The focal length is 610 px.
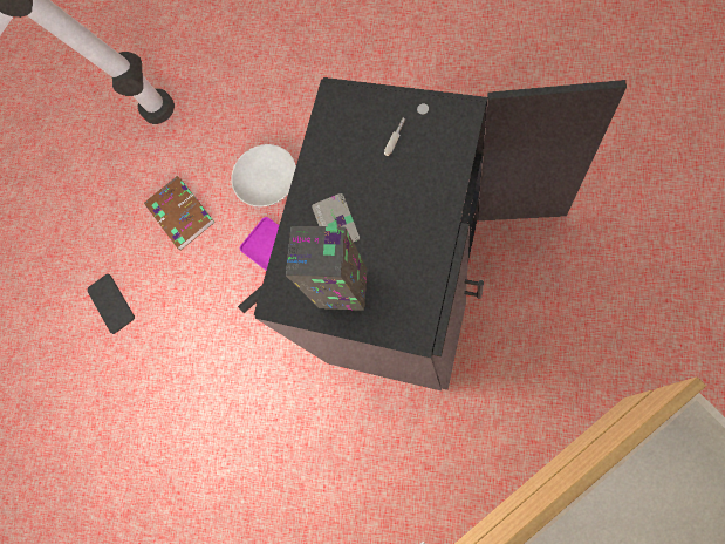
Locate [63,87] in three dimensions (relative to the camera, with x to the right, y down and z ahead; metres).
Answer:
(-0.912, -0.563, 1.840)

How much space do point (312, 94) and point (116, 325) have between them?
0.820 meters

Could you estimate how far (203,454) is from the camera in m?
1.473

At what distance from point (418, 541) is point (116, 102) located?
1.458 m

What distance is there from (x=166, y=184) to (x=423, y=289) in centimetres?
101.0

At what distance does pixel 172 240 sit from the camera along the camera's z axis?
161.7 cm

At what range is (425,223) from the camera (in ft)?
3.121

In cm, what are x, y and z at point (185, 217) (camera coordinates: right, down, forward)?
(-47.6, -14.6, 163.1)

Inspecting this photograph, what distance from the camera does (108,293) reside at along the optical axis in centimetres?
161.9

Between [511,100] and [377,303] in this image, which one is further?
[511,100]

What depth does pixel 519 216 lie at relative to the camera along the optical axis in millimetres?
1494

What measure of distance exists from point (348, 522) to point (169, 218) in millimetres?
901

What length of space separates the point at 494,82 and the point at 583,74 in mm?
222

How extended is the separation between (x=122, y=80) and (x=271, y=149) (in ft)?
1.356

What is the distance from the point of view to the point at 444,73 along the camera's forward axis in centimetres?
165.4

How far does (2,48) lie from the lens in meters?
1.920

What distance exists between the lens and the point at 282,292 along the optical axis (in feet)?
3.136

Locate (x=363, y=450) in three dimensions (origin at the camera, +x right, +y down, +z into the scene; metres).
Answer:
(0.003, 0.416, 1.419)

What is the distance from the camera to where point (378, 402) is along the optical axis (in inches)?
56.84
